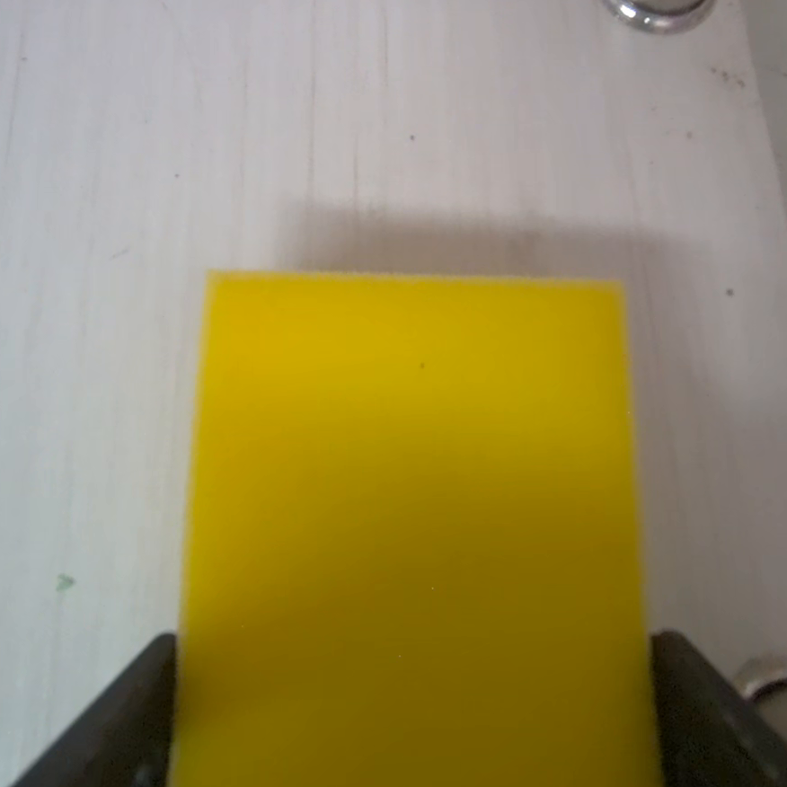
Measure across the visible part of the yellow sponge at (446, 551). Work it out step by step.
True size ~ 6.7 cm
Opposite edges: (186, 551), (638, 551)
Size in pixels = 638 - 186 = 452 px
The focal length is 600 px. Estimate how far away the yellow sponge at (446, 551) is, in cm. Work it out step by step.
Distance = focal length * true size / size in pixels = 600 * 6.7 / 452 = 8.9 cm
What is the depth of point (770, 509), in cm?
12.0
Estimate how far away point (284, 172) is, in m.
0.135
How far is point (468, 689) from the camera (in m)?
0.085
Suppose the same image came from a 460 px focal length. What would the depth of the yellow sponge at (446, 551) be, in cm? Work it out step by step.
Distance = focal length * true size / size in pixels = 460 * 6.7 / 452 = 6.8 cm
